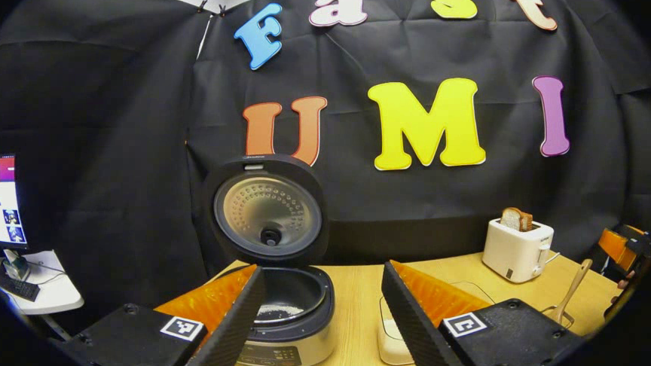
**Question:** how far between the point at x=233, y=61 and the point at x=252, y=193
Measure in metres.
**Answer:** 0.767

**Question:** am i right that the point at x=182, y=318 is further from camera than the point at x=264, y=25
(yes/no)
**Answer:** no

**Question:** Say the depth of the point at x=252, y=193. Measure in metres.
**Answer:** 0.372

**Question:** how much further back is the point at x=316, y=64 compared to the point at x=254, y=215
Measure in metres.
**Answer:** 0.307

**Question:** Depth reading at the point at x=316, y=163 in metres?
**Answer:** 0.707

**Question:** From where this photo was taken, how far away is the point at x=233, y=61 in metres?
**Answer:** 0.806

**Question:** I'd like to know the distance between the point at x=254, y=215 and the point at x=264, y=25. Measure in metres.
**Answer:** 0.867

